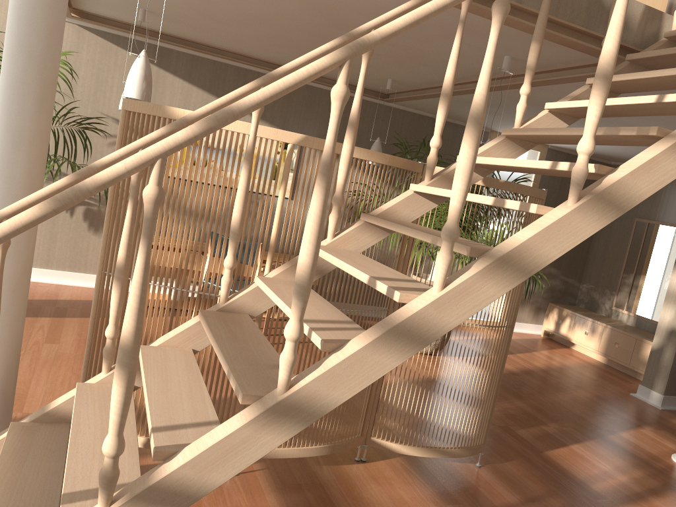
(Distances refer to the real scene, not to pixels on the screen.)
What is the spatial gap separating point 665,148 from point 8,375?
105 inches

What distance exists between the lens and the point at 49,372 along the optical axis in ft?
11.6

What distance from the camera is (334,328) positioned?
1.86m

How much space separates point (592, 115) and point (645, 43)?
5.74 ft

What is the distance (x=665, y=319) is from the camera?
551 centimetres

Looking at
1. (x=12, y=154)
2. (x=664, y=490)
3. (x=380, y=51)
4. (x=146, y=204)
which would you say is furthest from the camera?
(x=380, y=51)

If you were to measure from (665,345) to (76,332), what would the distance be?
5125 mm

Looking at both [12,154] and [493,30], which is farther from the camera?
[12,154]

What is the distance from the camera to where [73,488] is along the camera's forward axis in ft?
5.31

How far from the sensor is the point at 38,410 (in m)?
2.32

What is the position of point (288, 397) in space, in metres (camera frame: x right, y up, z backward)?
(-0.13, -0.39, -1.60)

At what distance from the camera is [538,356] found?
6515 mm

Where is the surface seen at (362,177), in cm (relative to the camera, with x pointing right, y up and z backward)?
(27, 84, -647)

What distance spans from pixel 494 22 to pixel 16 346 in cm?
224

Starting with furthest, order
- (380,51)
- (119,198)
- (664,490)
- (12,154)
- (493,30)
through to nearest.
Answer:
(380,51) > (664,490) > (119,198) > (12,154) > (493,30)

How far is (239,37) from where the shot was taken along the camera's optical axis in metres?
4.94

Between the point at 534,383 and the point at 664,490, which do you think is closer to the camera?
the point at 664,490

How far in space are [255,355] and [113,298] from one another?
70cm

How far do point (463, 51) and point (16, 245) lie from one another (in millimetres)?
2967

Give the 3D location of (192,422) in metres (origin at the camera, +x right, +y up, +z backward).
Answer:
(-0.44, -0.51, -1.78)

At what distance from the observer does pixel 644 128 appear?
2.03 m

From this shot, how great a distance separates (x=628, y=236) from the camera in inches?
287
